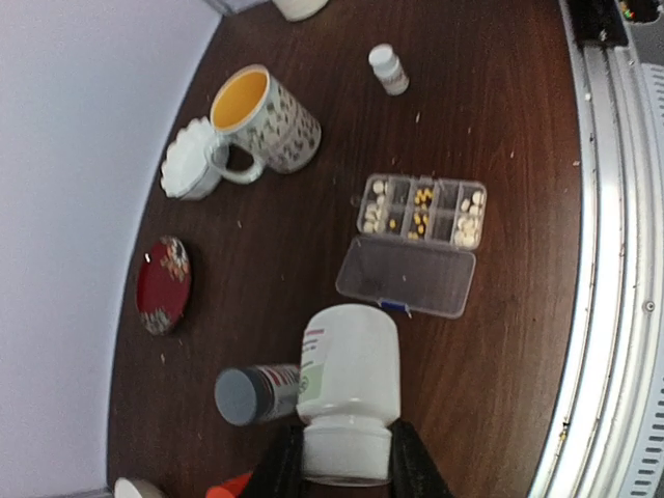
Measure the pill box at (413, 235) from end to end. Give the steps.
Physical size ~ 13.5 cm
Edges: (398, 308), (426, 177)
Size in the image = sqrt((426 - 398)**2 + (308 - 177)**2) = 134 px
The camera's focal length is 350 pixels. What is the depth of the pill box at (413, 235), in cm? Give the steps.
Depth = focal length * physical size / size in the image = 350 * 13.5 / 134 = 35.3 cm
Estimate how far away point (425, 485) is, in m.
0.062
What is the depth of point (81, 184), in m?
0.510
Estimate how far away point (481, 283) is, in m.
0.310
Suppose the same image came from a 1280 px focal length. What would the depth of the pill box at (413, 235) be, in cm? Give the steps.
Depth = focal length * physical size / size in the image = 1280 * 13.5 / 134 = 129.0 cm
